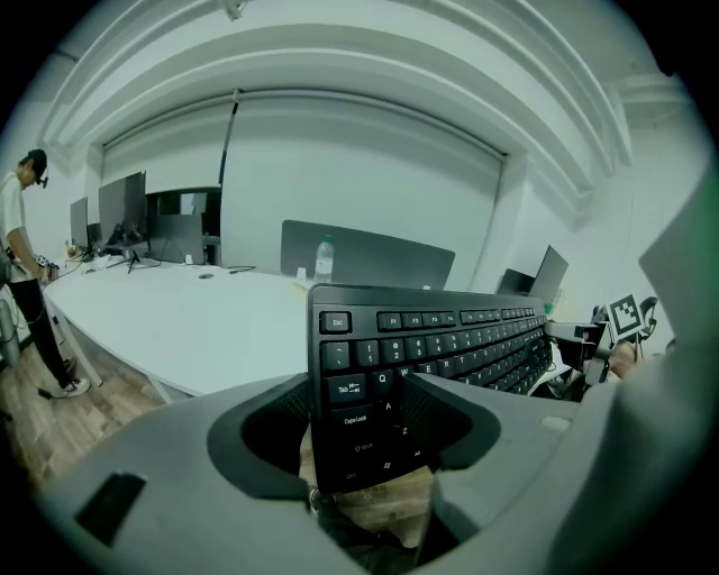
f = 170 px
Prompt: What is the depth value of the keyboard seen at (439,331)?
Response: 0.118 meters

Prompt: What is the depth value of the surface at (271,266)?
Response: 0.976 meters

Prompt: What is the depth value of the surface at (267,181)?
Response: 0.794 meters

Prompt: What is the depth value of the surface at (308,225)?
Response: 0.646 meters

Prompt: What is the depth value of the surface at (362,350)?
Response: 0.102 meters

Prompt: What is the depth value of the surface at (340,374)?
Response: 0.098 meters

